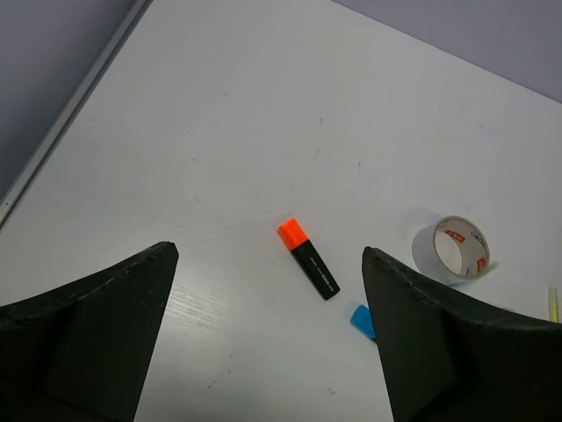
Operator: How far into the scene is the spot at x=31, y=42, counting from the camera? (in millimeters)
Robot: 387 mm
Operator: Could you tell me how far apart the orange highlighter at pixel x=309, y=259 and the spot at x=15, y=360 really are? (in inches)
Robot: 14.1 in
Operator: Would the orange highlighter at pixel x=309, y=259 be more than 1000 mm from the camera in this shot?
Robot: no
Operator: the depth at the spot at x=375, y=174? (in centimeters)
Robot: 49.5 cm
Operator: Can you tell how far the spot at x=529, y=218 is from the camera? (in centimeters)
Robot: 54.0 cm
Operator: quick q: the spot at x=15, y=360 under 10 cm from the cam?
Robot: yes
